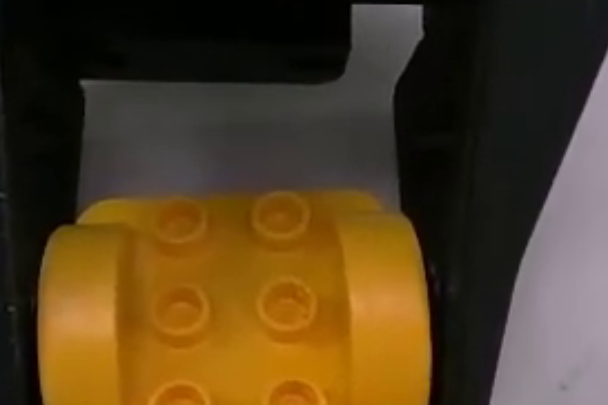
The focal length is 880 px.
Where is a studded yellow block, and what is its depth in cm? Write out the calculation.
Pixel: (270, 310)
Edge pixels: (37, 319), (427, 305)
Span in pixels = √((427 - 37)² + (319 - 305)²) = 390 px
Real span ≈ 5.1 cm
Depth = focal length · real span / span in pixels = 880 · 5.1 / 390 = 11.5 cm
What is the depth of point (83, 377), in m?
0.113
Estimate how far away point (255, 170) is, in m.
0.173
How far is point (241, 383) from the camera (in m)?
0.116
